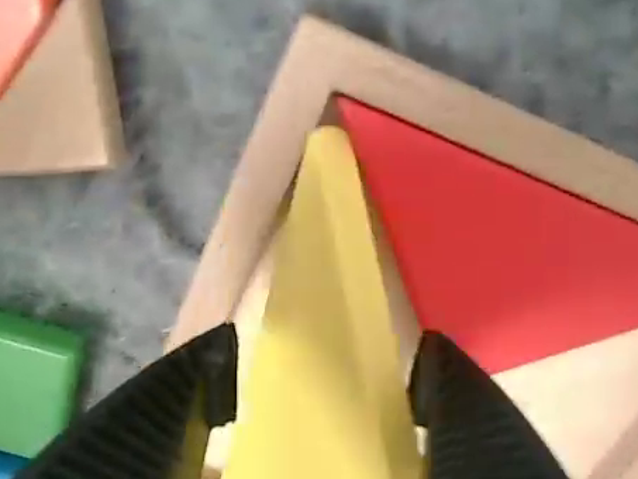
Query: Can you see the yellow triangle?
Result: Yes.
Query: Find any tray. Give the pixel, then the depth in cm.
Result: 264,175, 12.8 cm
